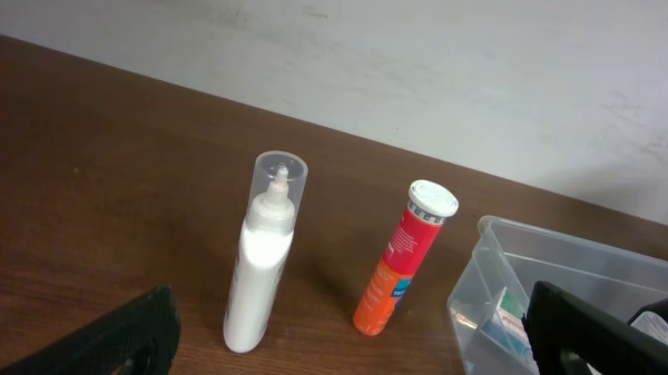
Lateral shift needed to align the end effector with the white bottle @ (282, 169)?
Left by 4.0 cm
With respect to the gripper, is the container @ (620, 279) located on the left or on the right?
Right
find the forward offset of the container @ (620, 279) from the fingertips along the approach axis
19.9 cm
How much approach distance remains between the fingertips and the white bottle?
11.1 cm
